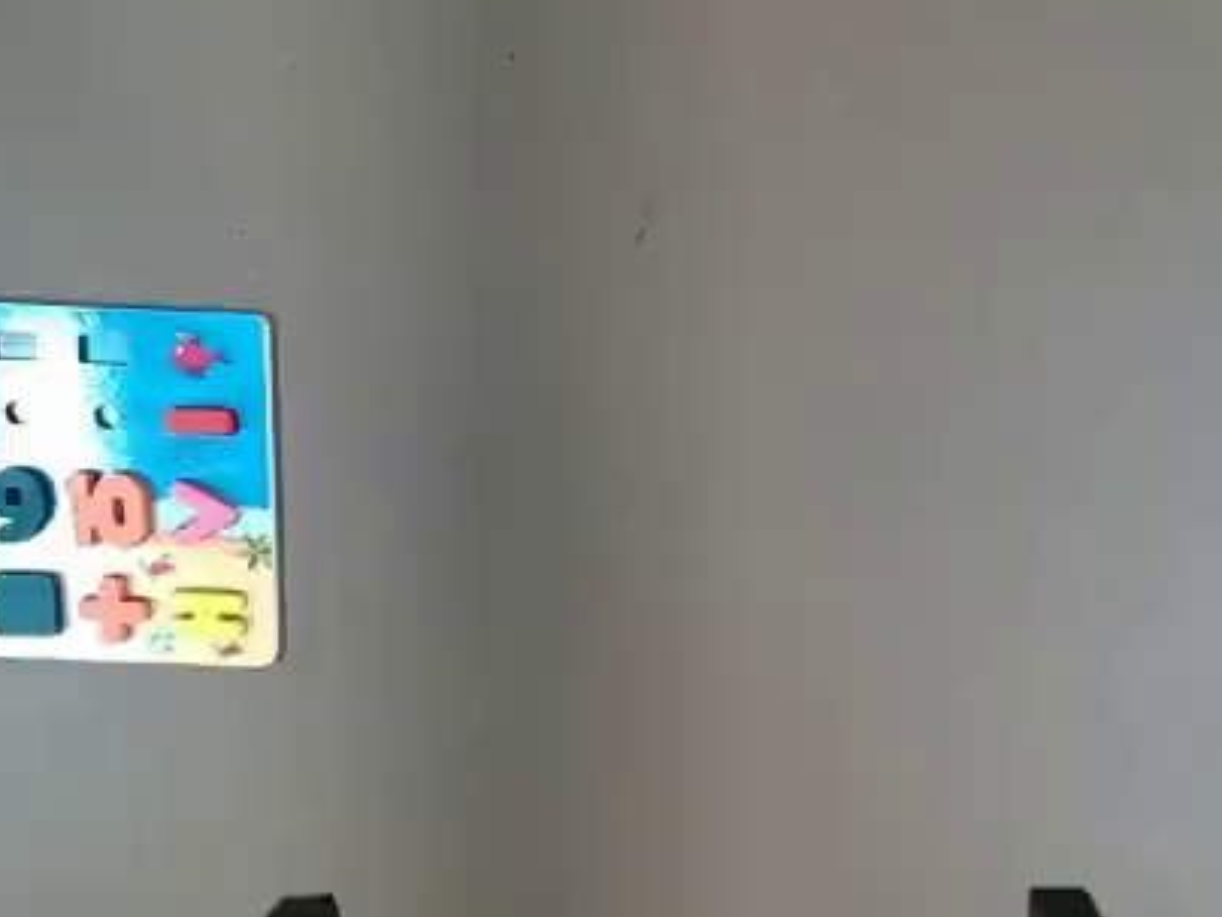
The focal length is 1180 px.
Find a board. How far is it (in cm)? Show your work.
Location: (25, 479)
Endpoints: (27, 655), (41, 304)
Span in the image = √((41 − 27)² + (655 − 304)²) = 351 px
Actual span ≈ 17.8 cm
Distance from the camera = focal length × actual span / span in the image = 1180 × 17.8 / 351 = 59.8 cm
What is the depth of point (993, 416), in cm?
57.0
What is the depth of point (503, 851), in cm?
61.0
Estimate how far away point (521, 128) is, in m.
0.552
